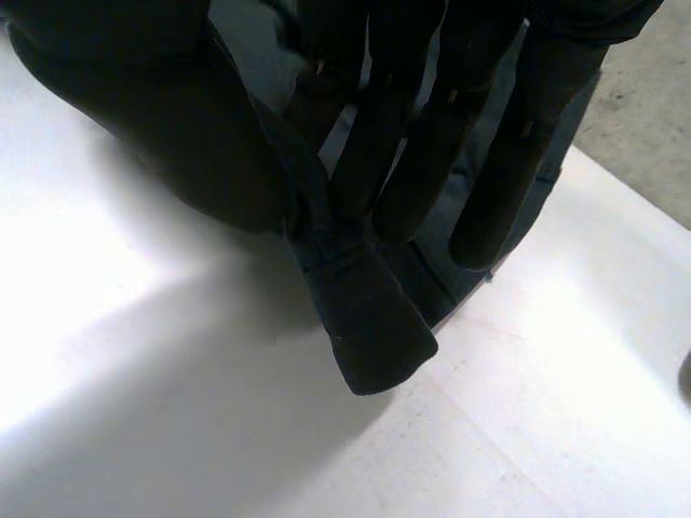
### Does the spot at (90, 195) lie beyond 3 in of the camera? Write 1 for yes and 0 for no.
1

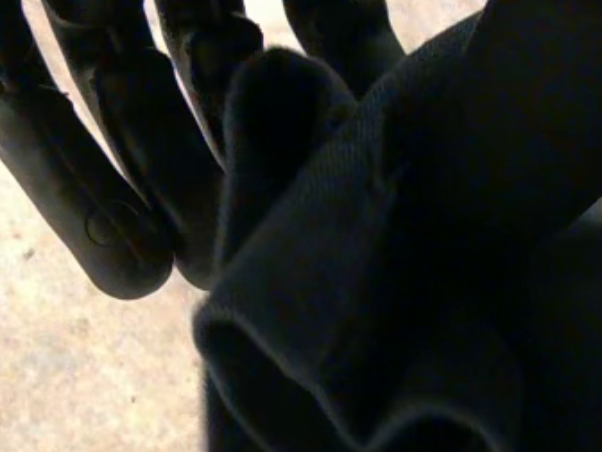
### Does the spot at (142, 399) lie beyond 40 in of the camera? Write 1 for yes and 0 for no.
0

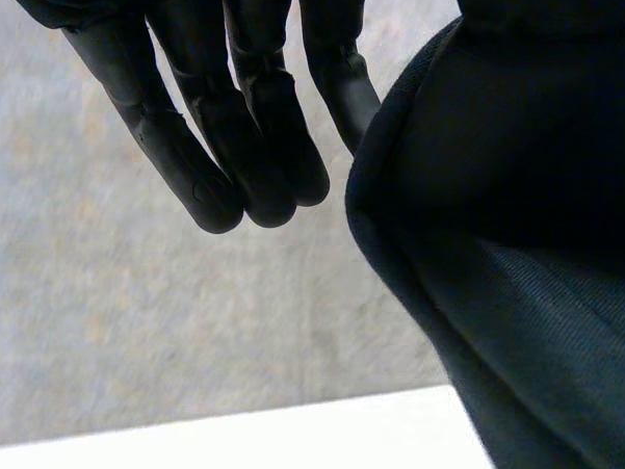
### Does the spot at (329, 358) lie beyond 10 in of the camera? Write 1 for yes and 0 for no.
1

